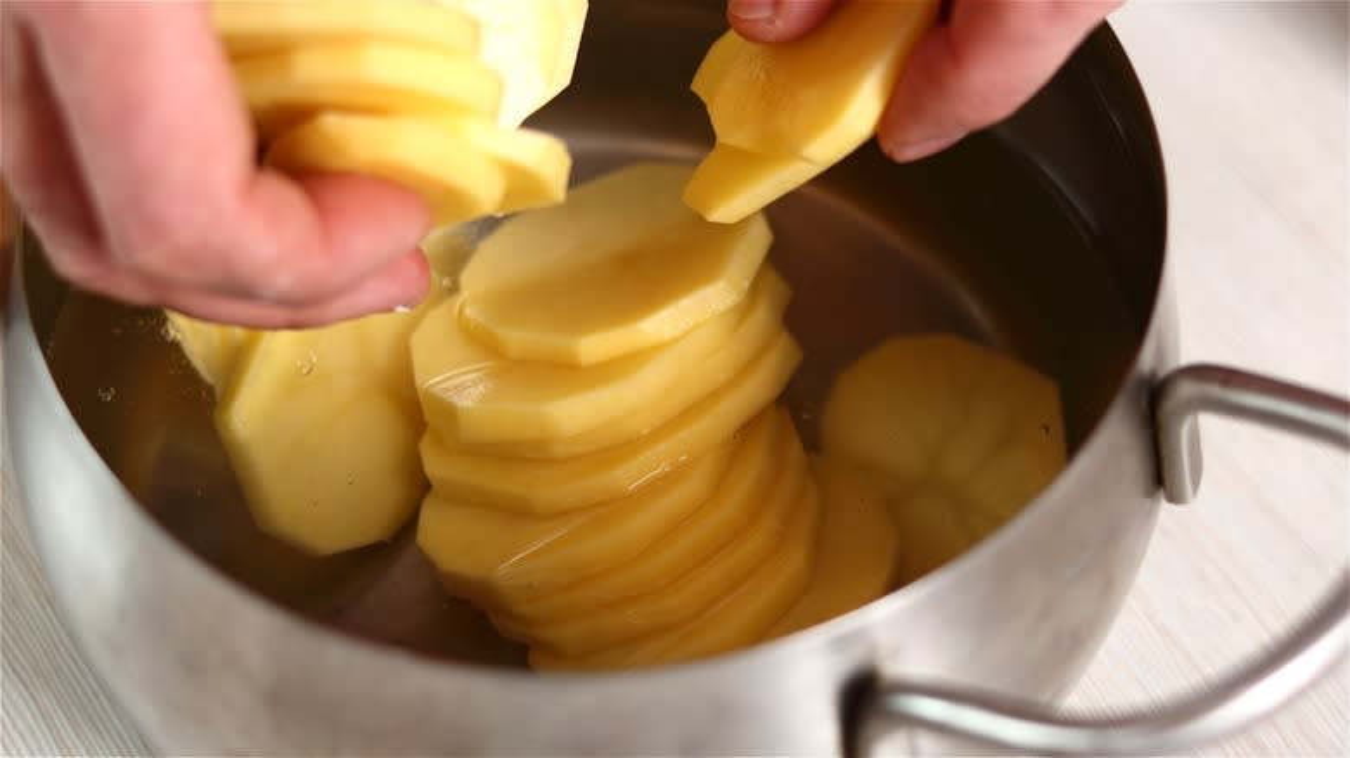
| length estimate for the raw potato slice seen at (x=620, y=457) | 0.063 m |
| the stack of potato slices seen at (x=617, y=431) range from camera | 0.375 m |
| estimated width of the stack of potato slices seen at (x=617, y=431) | 0.061 m |
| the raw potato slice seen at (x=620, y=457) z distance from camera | 0.375 m |
